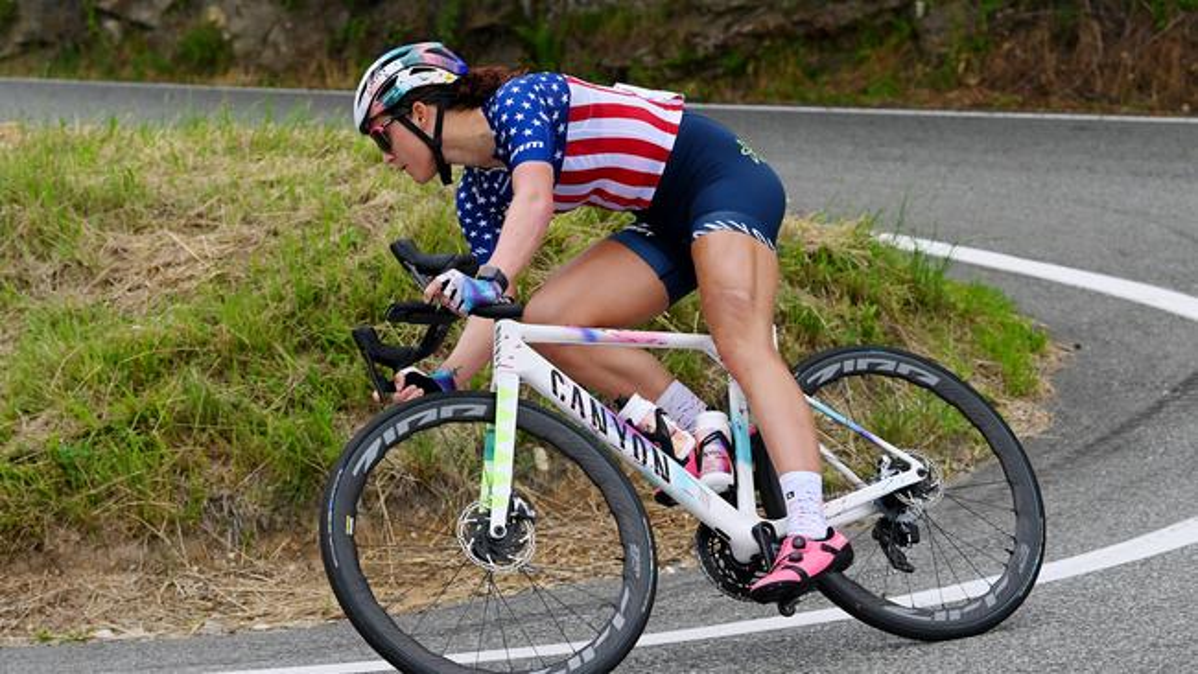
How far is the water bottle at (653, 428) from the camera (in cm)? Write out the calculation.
Endpoints: (619, 401), (697, 462)
True size ~ 27.4 cm
Apparent size = sqrt((697 - 619)**2 + (462 - 401)**2) = 99 px
Focal length ~ 1920 px
Distance = focal length * true size / apparent size = 1920 * 27.4 / 99 = 531.4 cm
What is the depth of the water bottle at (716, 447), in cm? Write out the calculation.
Endpoints: (710, 410), (717, 493)
True size ~ 23.3 cm
Apparent size = sqrt((717 - 710)**2 + (493 - 410)**2) = 83 px
Distance = focal length * true size / apparent size = 1920 * 23.3 / 83 = 539.0 cm
